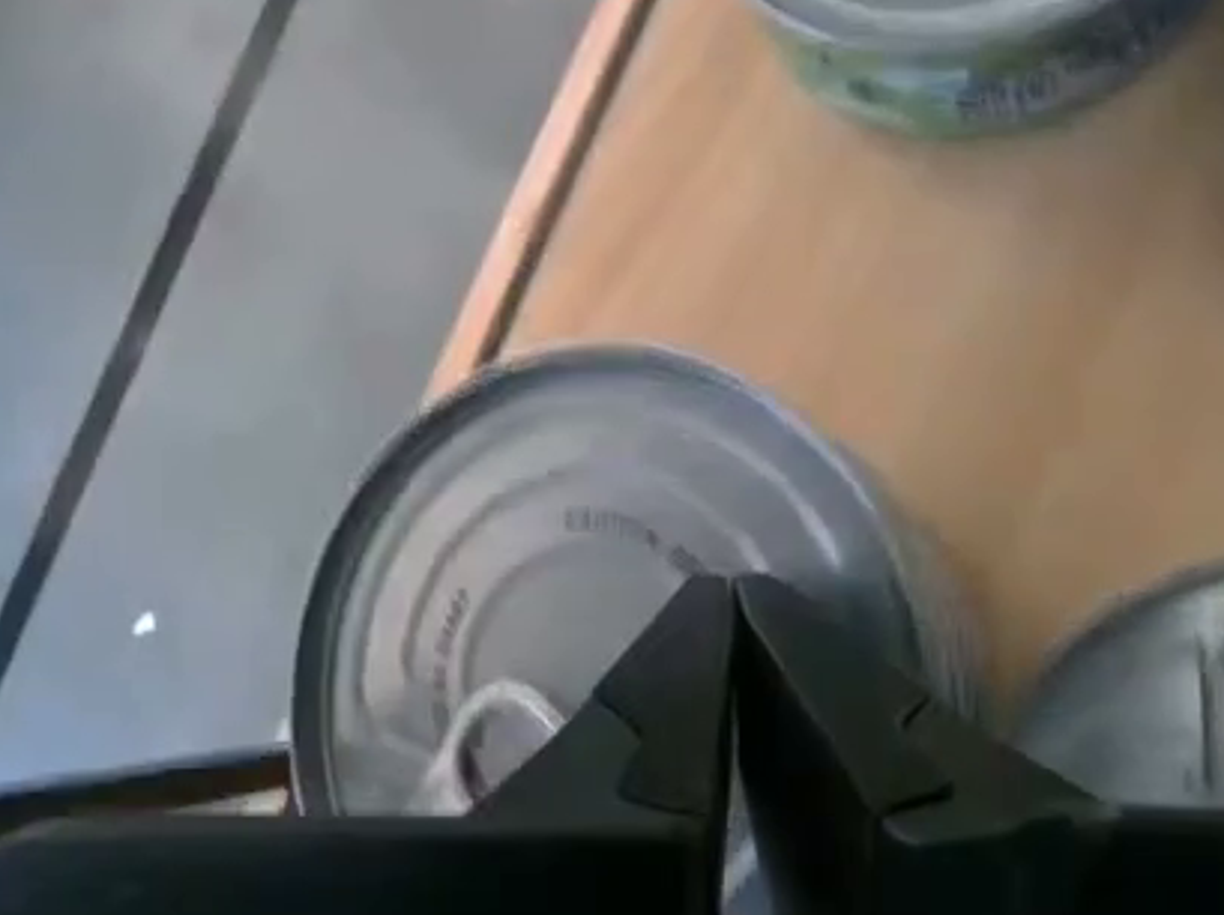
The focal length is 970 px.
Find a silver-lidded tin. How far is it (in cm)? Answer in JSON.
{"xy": [965, 16], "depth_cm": 14.5}
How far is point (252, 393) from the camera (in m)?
1.519
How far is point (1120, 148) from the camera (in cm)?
16.0
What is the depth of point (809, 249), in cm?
18.0
